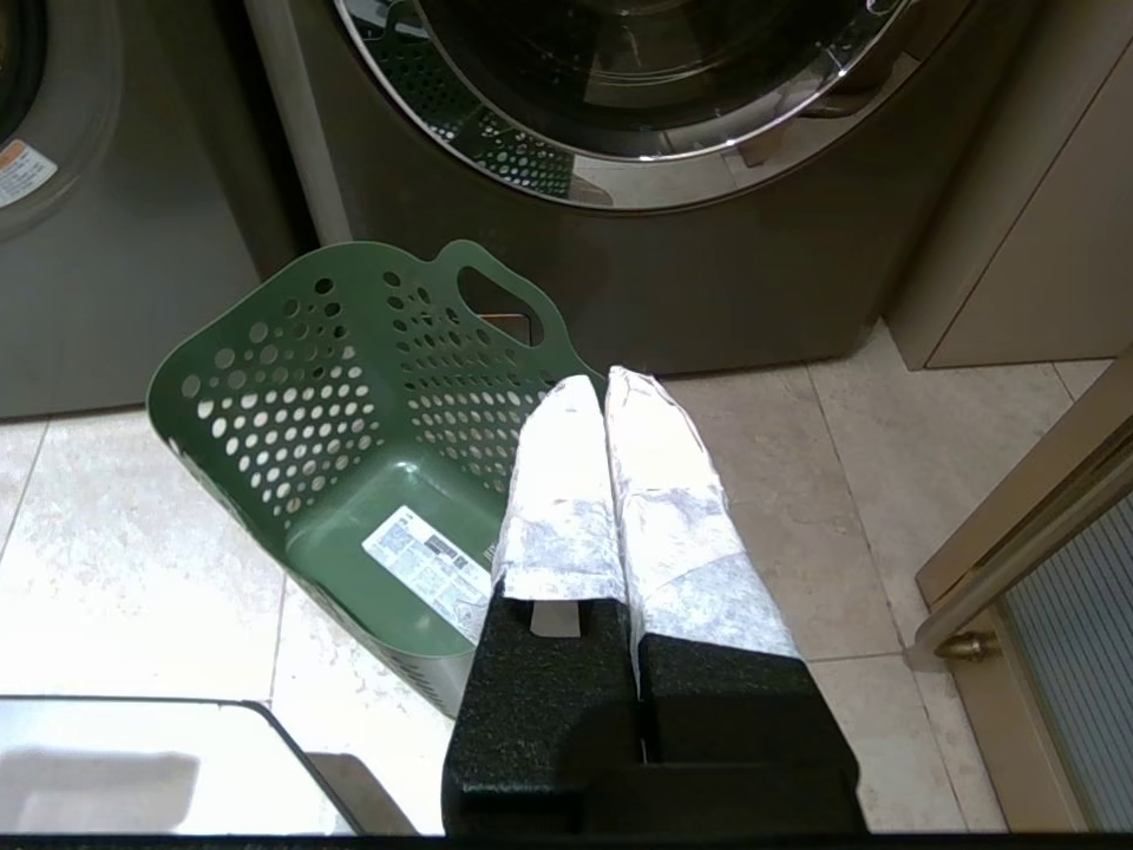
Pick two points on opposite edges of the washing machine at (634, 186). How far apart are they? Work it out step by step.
True span ~ 63.4 cm
Edge pixels: (305, 186), (943, 186)
Apparent span = 943 - 305 = 638 px
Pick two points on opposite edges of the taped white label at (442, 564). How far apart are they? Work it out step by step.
True span ~ 6.6 cm
Edge pixels: (417, 594), (457, 548)
Apparent span = sqrt((457 - 417)**2 + (594 - 548)**2) = 61 px
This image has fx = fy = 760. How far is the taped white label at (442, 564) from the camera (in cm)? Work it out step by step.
Distance = focal length * true span / apparent span = 760 * 6.6 / 61 = 82.2 cm
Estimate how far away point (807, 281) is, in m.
0.849
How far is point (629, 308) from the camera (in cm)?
86.1
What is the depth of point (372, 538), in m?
0.851
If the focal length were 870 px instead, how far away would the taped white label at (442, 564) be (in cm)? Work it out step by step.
Distance = focal length * true span / apparent span = 870 * 6.6 / 61 = 94.1 cm
